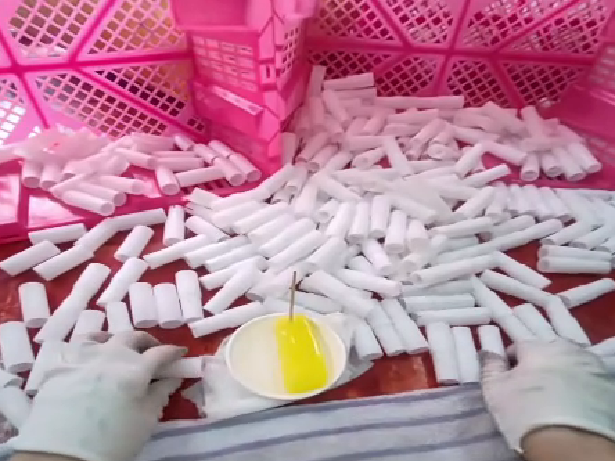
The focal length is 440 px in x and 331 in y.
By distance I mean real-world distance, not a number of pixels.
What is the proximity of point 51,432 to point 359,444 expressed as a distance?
21.2 cm

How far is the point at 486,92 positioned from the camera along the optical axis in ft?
2.269

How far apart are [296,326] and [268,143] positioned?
0.948ft

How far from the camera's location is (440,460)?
30.3cm

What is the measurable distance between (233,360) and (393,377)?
14.1 cm

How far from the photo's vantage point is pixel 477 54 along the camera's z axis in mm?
662

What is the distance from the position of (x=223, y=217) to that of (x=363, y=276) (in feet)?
0.573

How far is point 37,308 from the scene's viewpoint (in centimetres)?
38.0

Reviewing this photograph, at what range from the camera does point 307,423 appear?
0.314 m

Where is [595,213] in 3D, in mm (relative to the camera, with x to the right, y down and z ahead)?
(360, -24, 574)

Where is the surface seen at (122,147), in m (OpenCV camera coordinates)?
(-0.236, -0.137, 0.563)

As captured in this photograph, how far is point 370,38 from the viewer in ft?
2.105

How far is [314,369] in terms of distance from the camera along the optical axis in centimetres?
33.9

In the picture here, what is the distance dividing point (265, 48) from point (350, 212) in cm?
22.7

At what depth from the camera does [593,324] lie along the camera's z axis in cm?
44.5

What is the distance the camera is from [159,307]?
392mm

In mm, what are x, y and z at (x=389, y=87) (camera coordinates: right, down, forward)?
(116, -270, 682)
